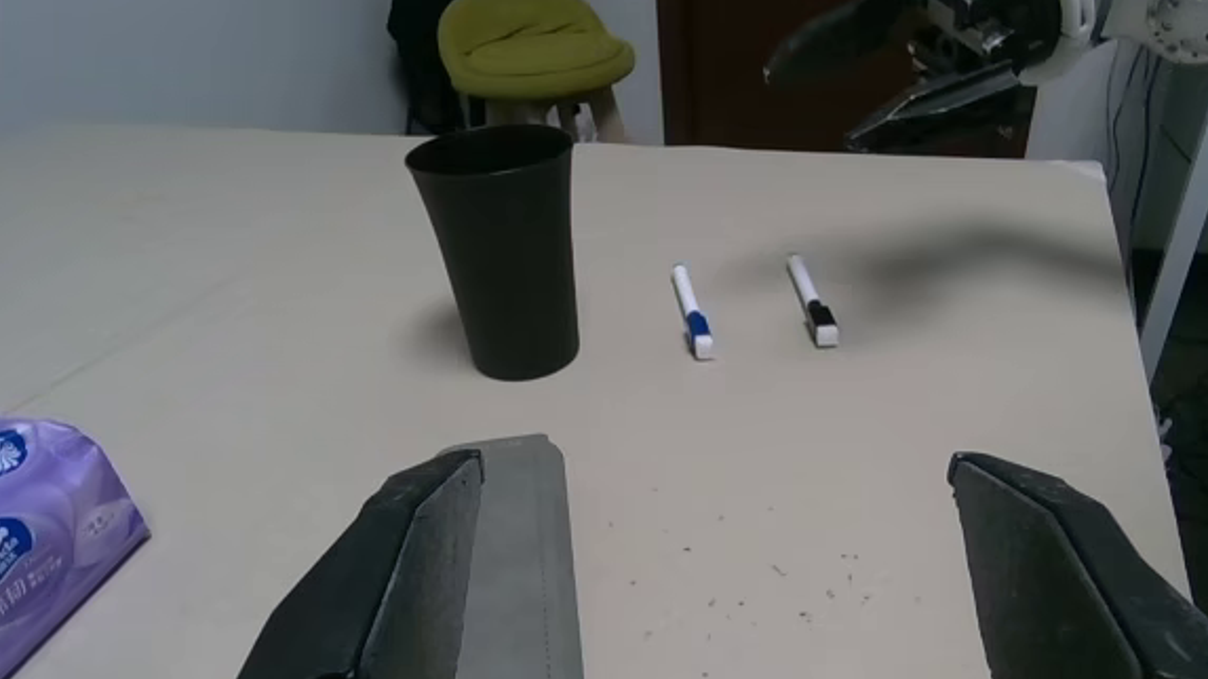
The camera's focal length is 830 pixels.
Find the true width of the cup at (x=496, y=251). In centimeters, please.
6.4 cm
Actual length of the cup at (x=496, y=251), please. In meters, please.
0.131 m
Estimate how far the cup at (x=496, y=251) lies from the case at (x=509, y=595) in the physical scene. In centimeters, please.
18.1 cm
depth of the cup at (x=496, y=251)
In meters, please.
0.389 m
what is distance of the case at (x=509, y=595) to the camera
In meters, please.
0.279 m
